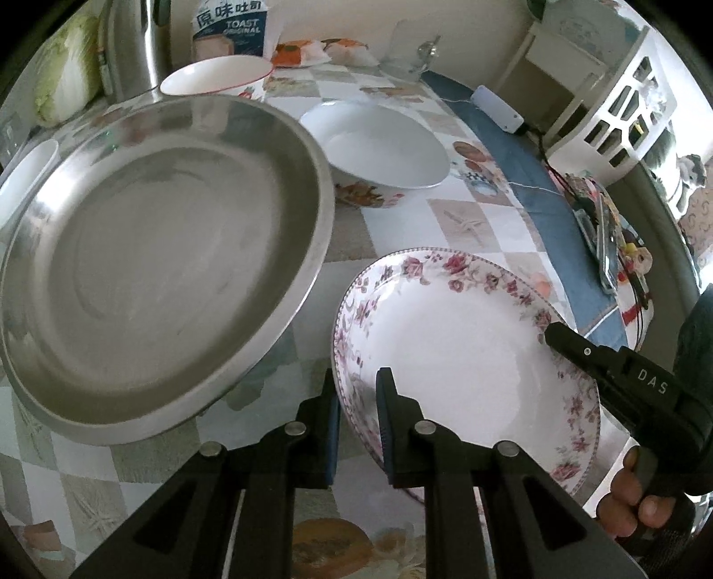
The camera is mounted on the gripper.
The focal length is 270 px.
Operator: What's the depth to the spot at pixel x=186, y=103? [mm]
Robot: About 134 mm from the camera.
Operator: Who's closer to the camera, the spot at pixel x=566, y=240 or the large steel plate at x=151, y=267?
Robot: The large steel plate at x=151, y=267 is closer.
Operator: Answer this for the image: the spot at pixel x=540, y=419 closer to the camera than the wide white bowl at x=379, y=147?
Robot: yep
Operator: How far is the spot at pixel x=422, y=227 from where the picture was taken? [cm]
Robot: I'd say 21 cm.
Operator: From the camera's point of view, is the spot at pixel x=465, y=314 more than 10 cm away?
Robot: yep
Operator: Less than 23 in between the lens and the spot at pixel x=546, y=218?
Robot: yep
